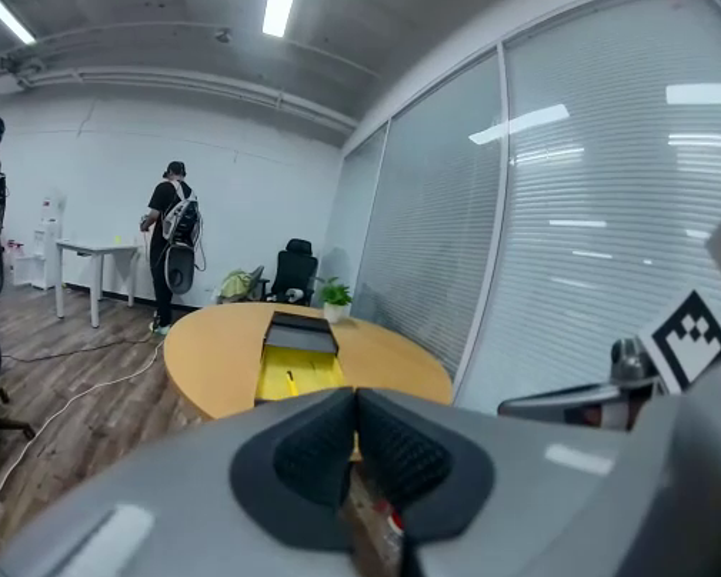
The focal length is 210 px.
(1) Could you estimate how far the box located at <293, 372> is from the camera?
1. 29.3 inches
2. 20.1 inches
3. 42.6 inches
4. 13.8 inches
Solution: 2.
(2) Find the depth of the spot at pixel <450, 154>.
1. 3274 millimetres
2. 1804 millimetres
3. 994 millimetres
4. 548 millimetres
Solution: 3.
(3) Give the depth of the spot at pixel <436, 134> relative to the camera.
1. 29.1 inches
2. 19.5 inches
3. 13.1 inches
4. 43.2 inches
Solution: 4.
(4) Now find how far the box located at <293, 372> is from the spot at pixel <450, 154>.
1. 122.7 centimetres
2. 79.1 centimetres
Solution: 1.
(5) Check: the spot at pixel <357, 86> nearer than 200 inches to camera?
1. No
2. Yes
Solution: 2.
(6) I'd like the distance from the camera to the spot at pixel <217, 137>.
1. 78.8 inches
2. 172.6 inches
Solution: 1.
